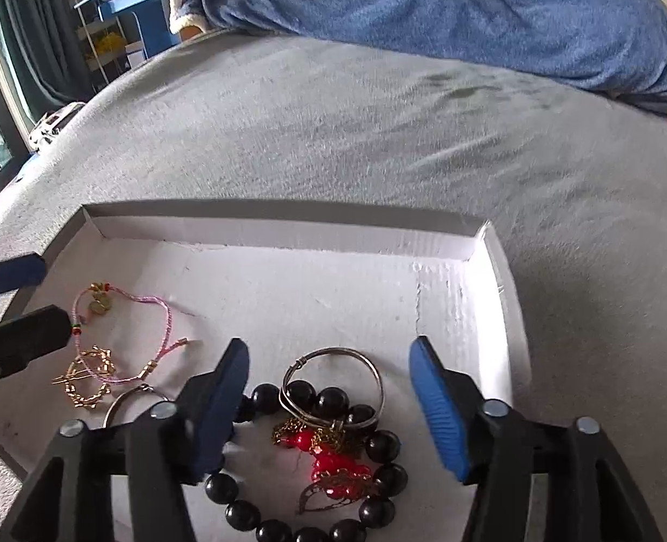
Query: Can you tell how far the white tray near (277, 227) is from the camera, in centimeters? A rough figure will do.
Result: 19 centimeters
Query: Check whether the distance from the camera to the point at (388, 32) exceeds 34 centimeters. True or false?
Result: true
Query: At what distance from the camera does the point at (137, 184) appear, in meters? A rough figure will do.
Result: 0.28 meters
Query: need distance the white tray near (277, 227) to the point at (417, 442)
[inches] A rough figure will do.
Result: 5 inches
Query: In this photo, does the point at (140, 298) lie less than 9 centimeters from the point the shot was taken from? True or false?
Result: false
